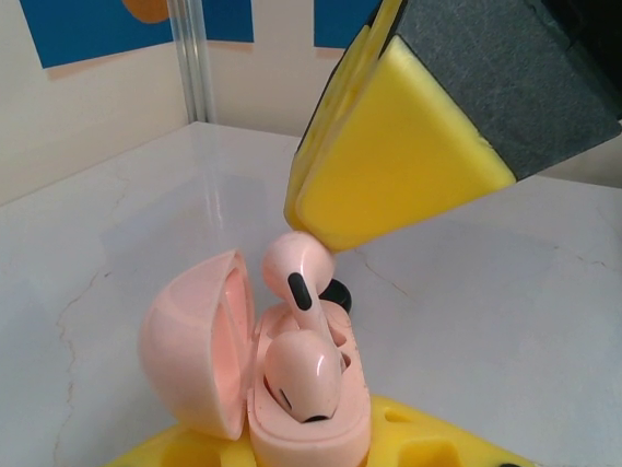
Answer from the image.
Query: To slide the pink charging case at x=203, y=347 away from the centre of the photo, which side of it should you push on, right or left?
Result: right
Query: Starting from the middle of the photo, should the arm slide right or left to avoid the pink charging case at x=203, y=347?
Result: right
